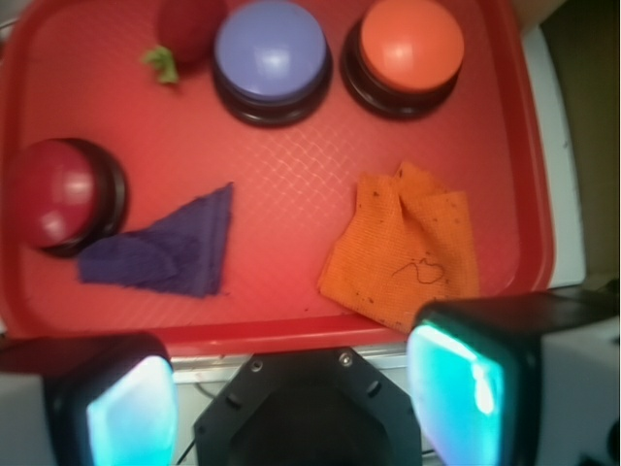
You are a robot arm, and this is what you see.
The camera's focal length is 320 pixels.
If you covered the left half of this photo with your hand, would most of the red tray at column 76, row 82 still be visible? No
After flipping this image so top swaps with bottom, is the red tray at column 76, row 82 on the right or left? Left
